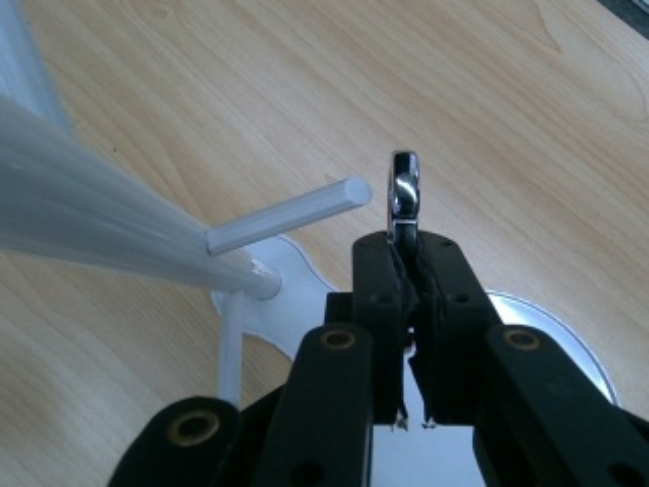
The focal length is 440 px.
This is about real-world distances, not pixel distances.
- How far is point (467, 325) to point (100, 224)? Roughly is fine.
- 0.07 m
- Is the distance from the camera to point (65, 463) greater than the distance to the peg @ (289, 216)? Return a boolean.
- true
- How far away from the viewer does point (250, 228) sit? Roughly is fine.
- 0.11 m
